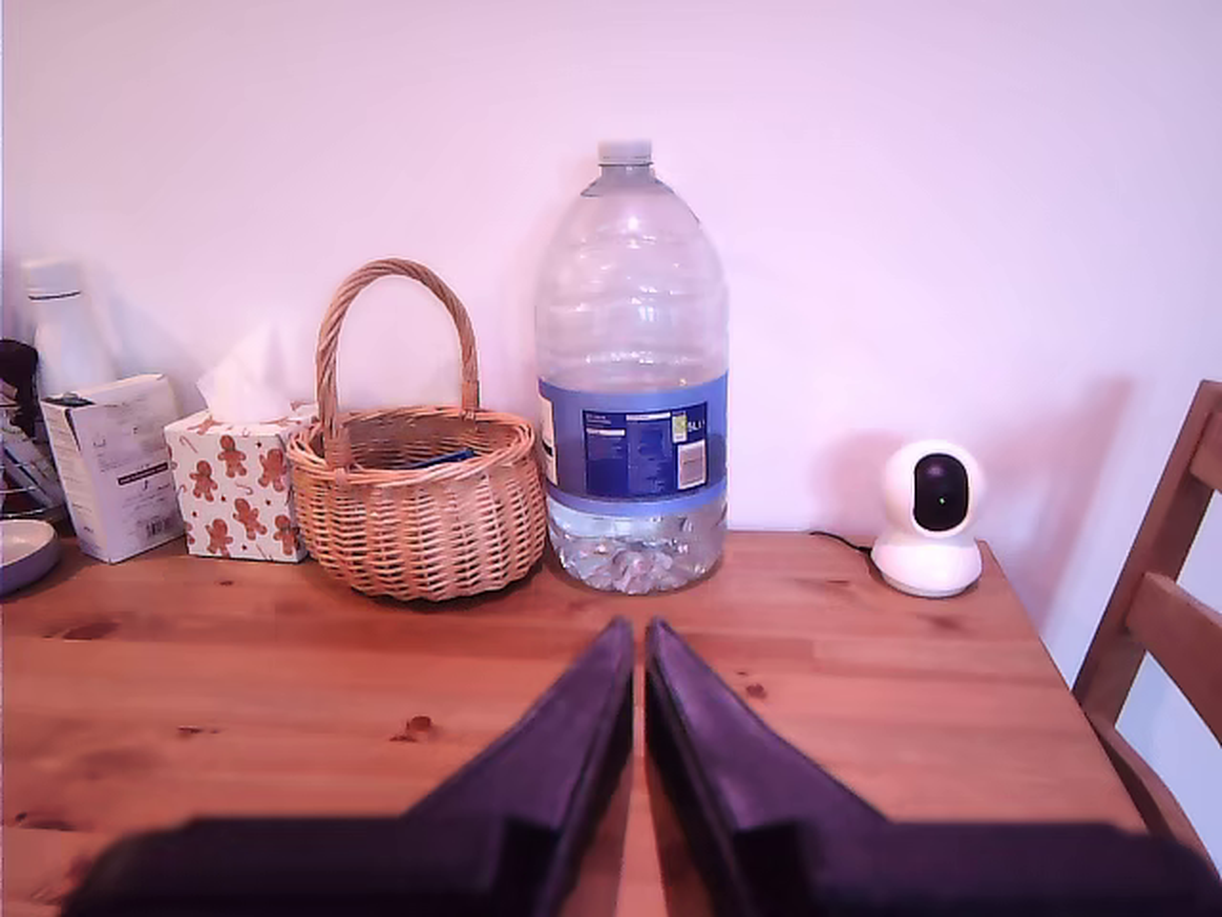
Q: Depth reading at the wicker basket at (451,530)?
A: 660mm
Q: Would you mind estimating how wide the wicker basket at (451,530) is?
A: 187mm
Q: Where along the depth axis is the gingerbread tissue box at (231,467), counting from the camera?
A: 754mm
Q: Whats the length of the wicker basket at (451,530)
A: 270mm
